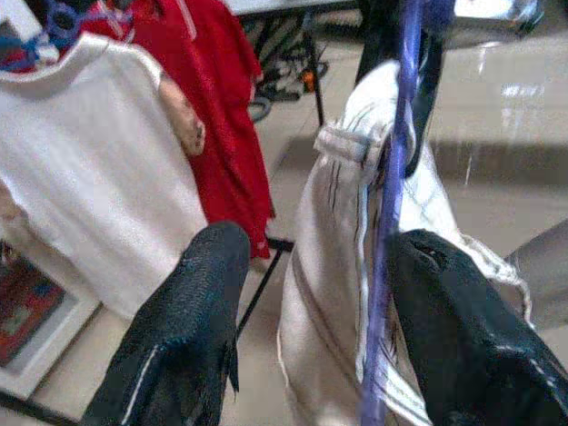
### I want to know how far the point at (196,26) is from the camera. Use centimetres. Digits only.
70.1

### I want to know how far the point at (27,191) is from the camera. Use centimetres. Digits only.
59.3

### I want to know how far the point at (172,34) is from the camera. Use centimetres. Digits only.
60.7

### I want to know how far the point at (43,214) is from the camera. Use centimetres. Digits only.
62.3

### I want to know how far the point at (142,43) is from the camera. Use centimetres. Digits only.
59.8

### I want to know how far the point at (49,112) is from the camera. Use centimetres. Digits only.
53.9

